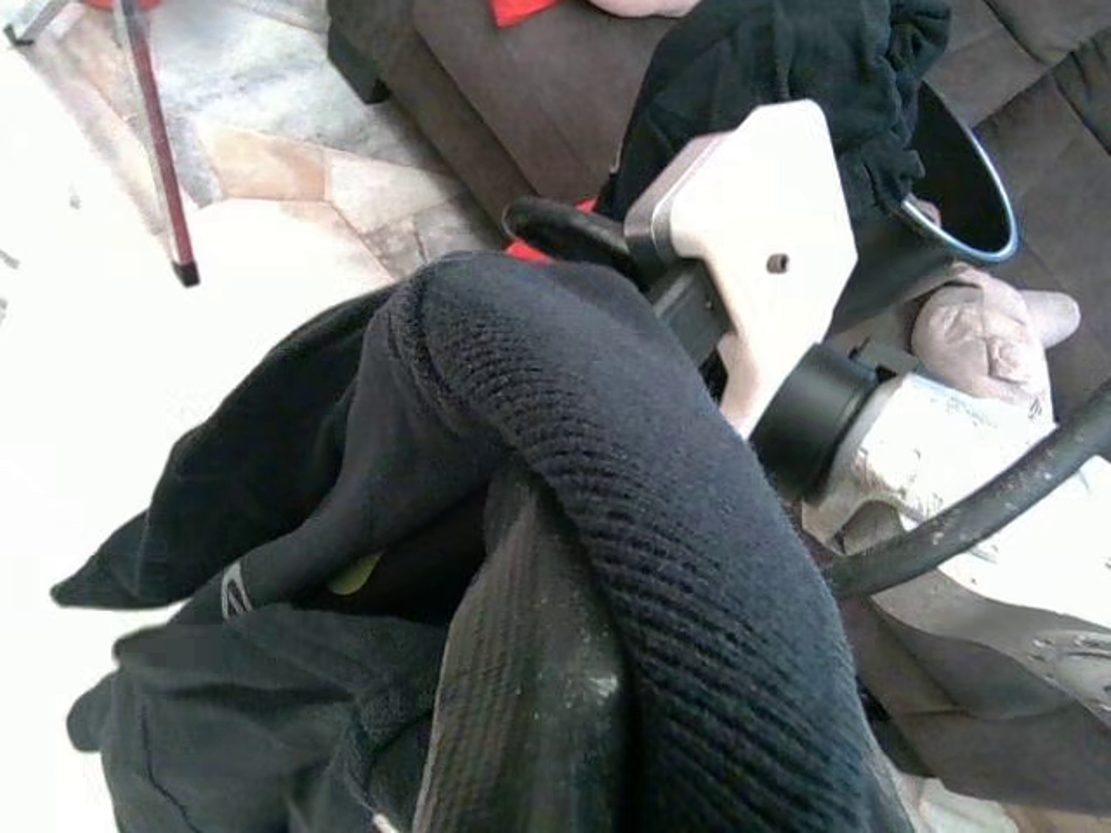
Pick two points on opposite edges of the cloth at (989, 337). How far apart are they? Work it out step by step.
Actual size: about 18.6 cm
Opposite edges: (919, 316), (1045, 355)
Apparent size = sqrt((1045 - 919)^2 + (355 - 316)^2) = 132 px
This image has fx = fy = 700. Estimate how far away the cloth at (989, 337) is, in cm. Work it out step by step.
Distance = focal length * actual size / apparent size = 700 * 18.6 / 132 = 98.6 cm
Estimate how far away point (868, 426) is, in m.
0.200
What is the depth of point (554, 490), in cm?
6.1
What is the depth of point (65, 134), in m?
0.913
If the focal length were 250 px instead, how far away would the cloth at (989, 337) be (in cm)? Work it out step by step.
Distance = focal length * actual size / apparent size = 250 * 18.6 / 132 = 35.2 cm
